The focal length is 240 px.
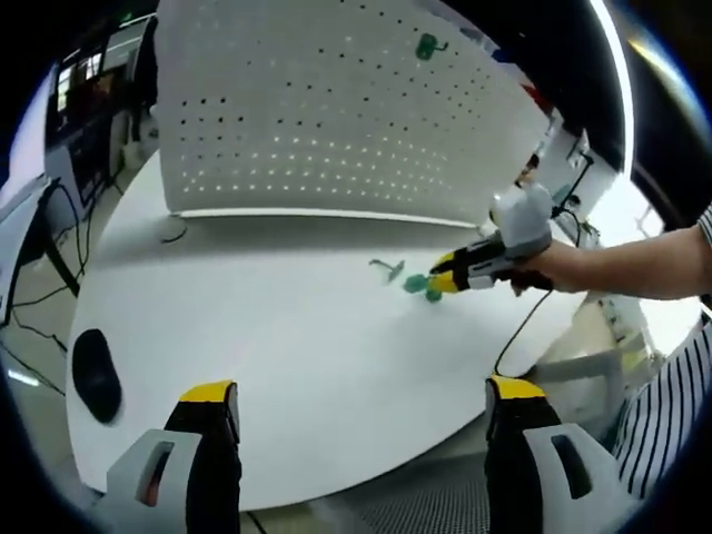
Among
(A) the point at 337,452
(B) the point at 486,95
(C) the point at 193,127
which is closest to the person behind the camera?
(A) the point at 337,452

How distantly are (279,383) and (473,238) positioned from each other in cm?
52.4

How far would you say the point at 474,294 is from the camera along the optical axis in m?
0.39

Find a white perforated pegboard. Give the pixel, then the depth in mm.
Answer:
(334, 111), 255 mm

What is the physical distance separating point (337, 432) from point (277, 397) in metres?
0.07

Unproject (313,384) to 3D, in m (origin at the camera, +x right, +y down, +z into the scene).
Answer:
(-0.046, 0.112, 0.215)

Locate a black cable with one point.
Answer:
(517, 332)

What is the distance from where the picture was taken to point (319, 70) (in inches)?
7.97

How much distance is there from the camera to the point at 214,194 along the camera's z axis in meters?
0.28

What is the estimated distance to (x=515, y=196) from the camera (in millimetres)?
207

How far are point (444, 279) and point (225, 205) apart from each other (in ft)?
1.11

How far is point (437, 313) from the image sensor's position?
1.092ft

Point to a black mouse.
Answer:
[96,374]

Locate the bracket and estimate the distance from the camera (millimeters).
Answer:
(419, 285), 350 millimeters

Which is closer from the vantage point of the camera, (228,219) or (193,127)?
(193,127)

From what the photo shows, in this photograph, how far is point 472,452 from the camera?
0.20m

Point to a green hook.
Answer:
[426, 47]

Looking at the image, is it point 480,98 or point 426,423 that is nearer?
point 426,423

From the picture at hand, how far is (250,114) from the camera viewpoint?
0.719 ft

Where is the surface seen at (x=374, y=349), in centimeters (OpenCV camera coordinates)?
(1.7, 9.0, 26.4)

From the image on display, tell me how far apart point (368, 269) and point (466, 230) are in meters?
0.34

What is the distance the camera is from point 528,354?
33.8 centimetres
